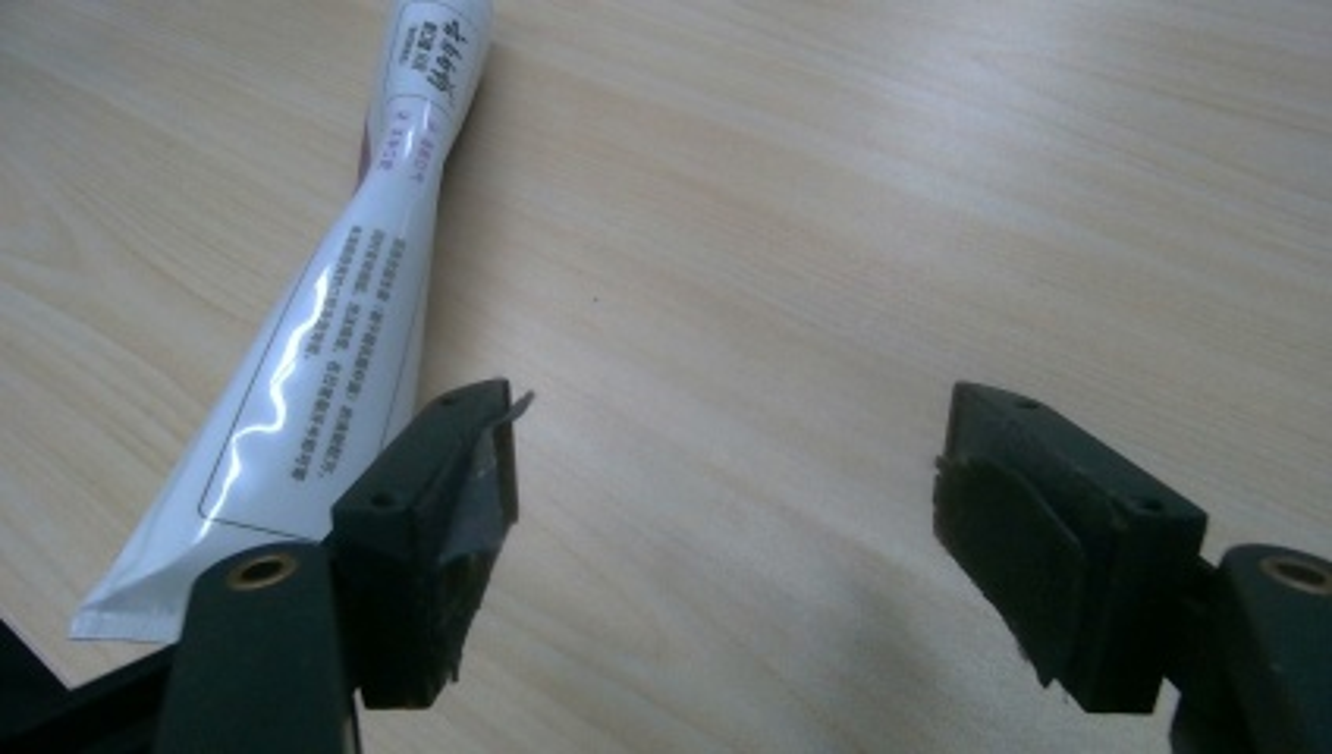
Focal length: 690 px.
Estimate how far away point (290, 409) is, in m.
0.120
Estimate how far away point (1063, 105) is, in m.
0.192
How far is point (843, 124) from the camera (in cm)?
19.4
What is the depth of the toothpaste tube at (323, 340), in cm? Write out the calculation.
Real size ≈ 2.9 cm
Opposite edges: (272, 314), (414, 388)
Size in the image = √((414 - 272)² + (388 - 314)²) = 160 px
Depth = focal length · real size / size in the image = 690 · 2.9 / 160 = 12.5 cm
